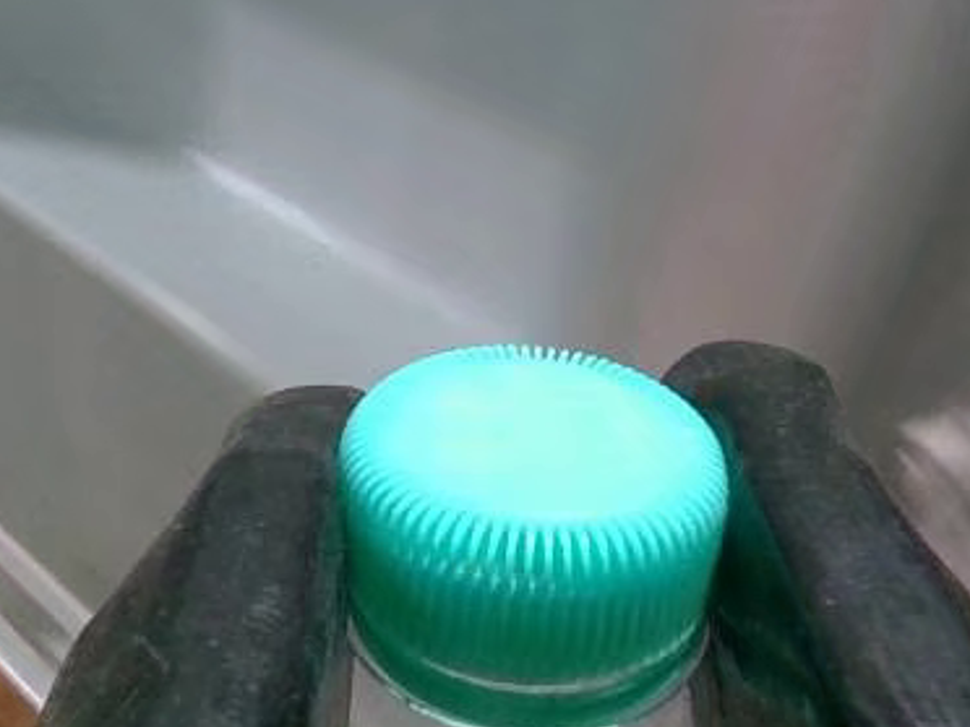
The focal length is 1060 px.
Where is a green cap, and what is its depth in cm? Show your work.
Pixel: (530, 488)
Endpoints: (350, 540), (718, 540)
Apparent size = 718 - 350 = 368 px
Physical size ≈ 2.6 cm
Distance from the camera = focal length * physical size / apparent size = 1060 * 2.6 / 368 = 7.5 cm
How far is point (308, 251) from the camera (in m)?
0.351
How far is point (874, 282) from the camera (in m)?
0.228
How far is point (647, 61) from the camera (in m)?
0.249
